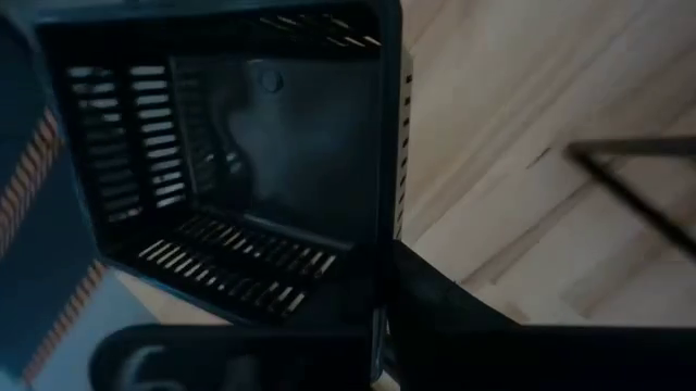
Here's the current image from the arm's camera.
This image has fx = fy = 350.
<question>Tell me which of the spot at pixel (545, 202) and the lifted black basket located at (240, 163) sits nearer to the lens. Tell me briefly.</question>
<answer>Closer: the lifted black basket located at (240, 163)</answer>
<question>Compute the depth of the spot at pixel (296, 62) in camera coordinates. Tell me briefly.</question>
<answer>Maybe 16.5 centimeters.</answer>
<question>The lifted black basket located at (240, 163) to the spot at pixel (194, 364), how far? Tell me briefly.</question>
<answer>17.0 centimeters</answer>
